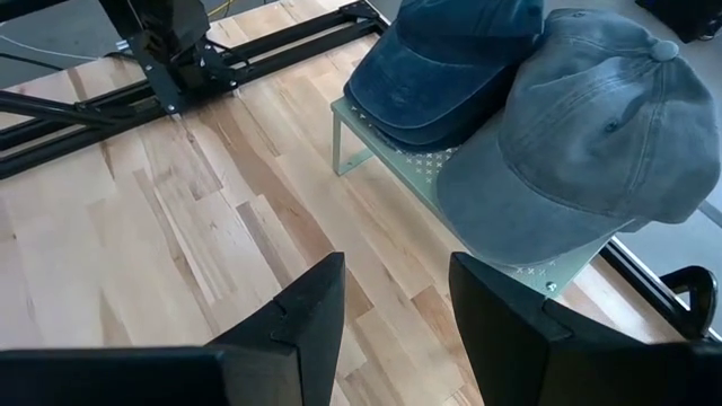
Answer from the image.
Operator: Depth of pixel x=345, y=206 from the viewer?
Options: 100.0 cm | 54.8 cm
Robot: 54.8 cm
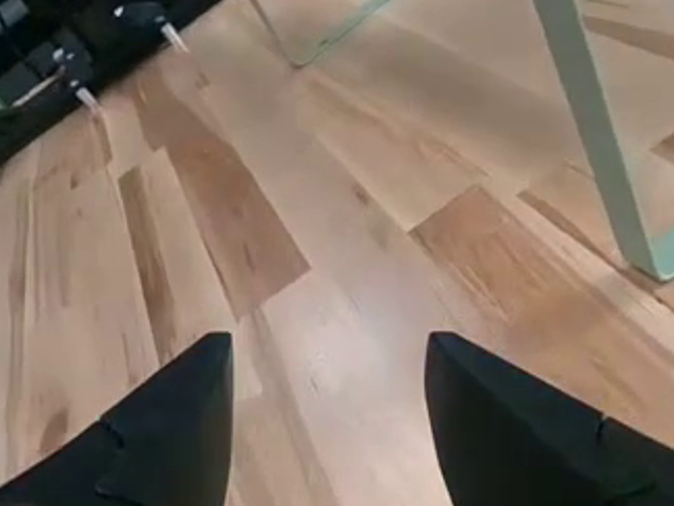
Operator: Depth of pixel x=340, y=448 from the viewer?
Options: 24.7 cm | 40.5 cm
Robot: 24.7 cm
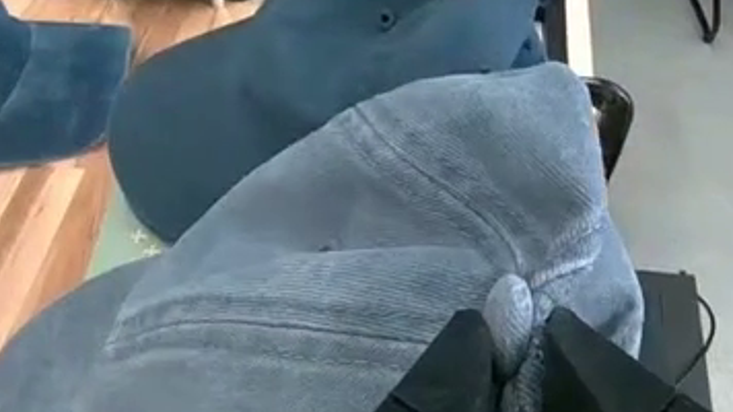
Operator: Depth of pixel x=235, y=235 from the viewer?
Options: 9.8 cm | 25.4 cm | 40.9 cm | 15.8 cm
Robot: 15.8 cm
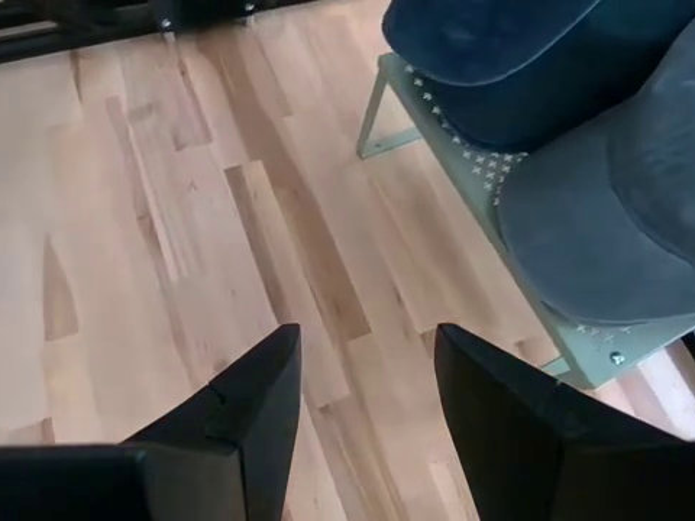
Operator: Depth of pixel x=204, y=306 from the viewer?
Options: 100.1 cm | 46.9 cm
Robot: 46.9 cm
